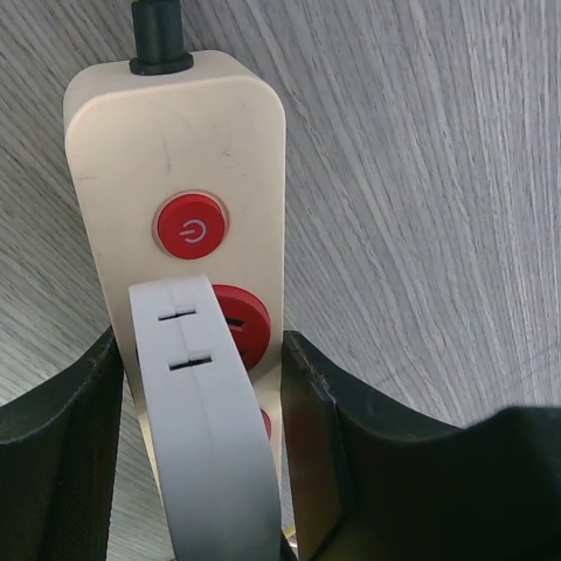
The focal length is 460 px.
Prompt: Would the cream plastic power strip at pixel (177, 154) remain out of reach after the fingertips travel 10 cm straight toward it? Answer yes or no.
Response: No

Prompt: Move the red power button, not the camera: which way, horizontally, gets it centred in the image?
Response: right

